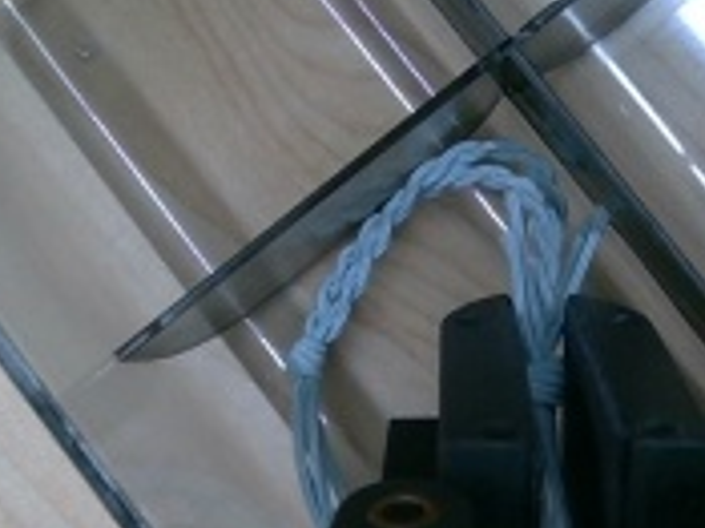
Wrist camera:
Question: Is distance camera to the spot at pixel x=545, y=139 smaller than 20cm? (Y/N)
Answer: Y

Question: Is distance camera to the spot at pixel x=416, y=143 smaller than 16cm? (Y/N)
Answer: Y

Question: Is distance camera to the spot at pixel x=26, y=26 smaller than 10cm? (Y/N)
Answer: N

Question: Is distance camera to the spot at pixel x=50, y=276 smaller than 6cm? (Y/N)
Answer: N

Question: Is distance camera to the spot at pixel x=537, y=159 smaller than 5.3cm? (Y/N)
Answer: N

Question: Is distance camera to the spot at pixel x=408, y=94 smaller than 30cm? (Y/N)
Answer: Y

